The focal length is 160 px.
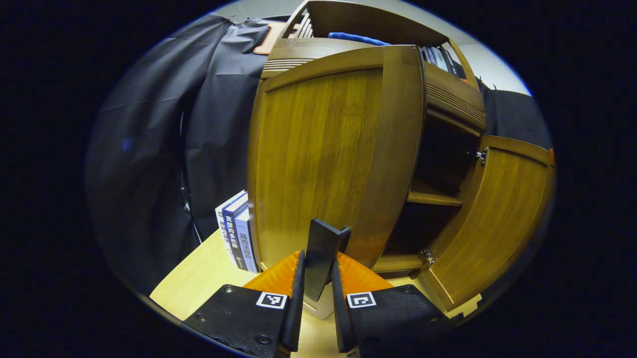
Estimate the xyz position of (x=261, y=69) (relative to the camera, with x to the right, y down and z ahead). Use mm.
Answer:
(-250, -549, 490)

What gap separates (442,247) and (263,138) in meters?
0.575

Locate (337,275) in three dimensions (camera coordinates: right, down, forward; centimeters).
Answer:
(1.2, 7.2, 8.9)

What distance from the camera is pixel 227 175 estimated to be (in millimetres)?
598

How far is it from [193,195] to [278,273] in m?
0.691

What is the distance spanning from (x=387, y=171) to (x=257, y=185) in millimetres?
238

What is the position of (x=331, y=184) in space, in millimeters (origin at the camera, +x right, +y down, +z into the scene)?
(11, 3, 147)

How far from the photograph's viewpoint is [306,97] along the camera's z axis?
15.6 cm

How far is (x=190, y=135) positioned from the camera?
44.2 centimetres

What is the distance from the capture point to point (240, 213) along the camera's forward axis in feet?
1.222

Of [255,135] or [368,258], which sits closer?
[368,258]

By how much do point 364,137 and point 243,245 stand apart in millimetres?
440

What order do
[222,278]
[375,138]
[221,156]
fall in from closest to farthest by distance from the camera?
[375,138] < [222,278] < [221,156]

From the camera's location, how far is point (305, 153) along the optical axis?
0.545ft

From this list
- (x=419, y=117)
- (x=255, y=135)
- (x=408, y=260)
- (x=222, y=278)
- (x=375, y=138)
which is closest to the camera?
(x=419, y=117)

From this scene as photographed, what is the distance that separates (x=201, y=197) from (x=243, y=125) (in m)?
0.401

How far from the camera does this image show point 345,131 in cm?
12.8

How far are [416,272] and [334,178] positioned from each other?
588mm

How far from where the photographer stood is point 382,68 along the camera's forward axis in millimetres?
87

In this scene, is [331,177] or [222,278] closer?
[331,177]

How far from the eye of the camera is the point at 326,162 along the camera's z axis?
0.479ft

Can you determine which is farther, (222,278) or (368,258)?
(222,278)

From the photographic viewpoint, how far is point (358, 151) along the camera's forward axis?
12.2cm
